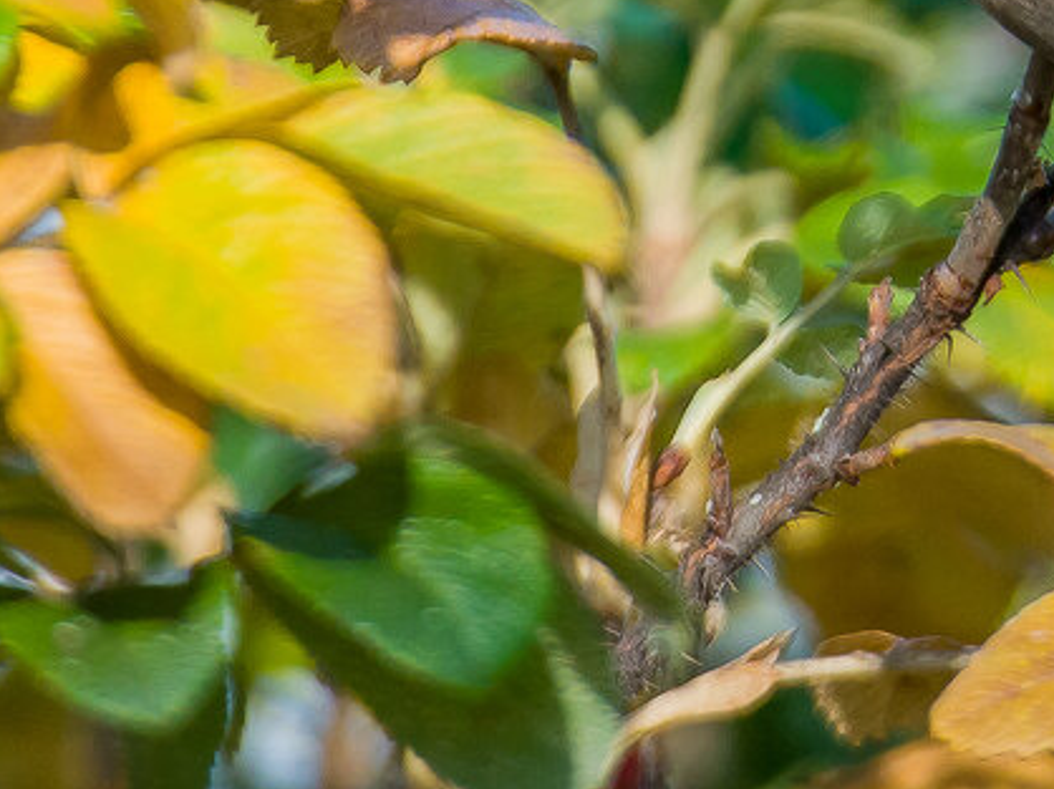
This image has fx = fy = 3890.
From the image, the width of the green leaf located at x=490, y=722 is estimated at 2.4cm.
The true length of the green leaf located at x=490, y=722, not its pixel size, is 4.5cm.
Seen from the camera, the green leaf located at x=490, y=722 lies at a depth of 43.3cm.
